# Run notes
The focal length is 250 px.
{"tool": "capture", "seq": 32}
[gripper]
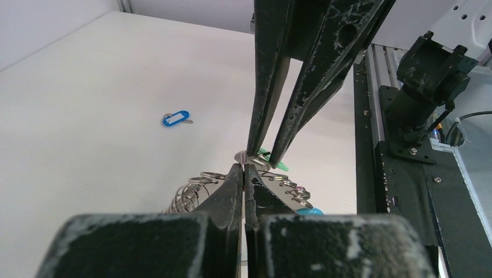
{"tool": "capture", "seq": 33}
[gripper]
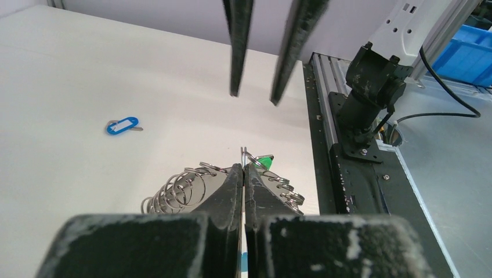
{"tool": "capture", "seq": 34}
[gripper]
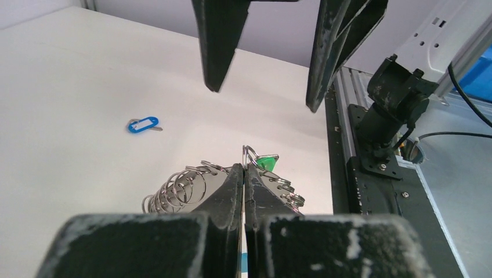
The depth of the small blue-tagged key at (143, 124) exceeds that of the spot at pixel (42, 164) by 0.08 m.
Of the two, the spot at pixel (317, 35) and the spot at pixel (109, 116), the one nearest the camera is the spot at pixel (317, 35).
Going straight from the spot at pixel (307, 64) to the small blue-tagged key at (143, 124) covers 0.51 m.
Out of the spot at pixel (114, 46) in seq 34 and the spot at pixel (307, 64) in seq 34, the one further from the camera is the spot at pixel (307, 64) in seq 34.
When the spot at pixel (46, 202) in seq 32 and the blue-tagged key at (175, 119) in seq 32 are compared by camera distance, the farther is the blue-tagged key at (175, 119) in seq 32.
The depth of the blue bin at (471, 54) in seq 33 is 0.70 m.
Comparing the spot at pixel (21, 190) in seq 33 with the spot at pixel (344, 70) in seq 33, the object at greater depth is the spot at pixel (344, 70) in seq 33.
